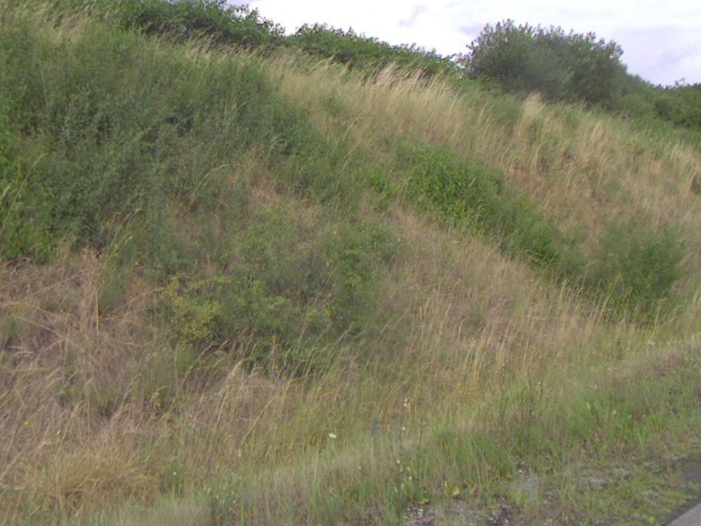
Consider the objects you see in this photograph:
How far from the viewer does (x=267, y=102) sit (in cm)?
1273

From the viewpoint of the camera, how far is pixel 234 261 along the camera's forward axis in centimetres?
815

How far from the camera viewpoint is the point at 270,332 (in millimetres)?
8061

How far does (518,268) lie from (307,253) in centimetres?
485

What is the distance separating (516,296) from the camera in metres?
12.3

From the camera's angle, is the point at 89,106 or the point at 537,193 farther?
the point at 537,193

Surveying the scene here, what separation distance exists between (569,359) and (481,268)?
1.72 metres

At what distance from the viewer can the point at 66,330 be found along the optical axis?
680 cm

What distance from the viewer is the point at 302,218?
375 inches

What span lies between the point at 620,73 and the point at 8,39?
44.0 meters

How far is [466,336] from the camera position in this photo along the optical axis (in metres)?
10.3

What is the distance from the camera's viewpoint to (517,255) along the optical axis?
13891mm

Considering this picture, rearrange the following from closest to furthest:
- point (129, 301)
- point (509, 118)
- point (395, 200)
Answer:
1. point (129, 301)
2. point (395, 200)
3. point (509, 118)

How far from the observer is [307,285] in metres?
8.94

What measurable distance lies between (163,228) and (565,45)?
42.4 metres

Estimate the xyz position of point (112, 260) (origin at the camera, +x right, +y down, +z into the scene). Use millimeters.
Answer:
(-2243, -10, 7744)

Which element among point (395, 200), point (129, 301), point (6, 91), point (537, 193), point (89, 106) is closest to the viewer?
point (129, 301)

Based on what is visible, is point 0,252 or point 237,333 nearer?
point 0,252

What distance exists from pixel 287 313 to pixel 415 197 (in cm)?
589

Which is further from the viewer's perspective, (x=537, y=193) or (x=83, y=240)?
(x=537, y=193)

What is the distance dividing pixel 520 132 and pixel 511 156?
195cm

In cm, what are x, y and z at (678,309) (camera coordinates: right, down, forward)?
(470, 63, 1348)

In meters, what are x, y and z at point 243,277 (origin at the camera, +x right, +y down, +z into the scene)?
(-1.06, 0.14, 8.29)
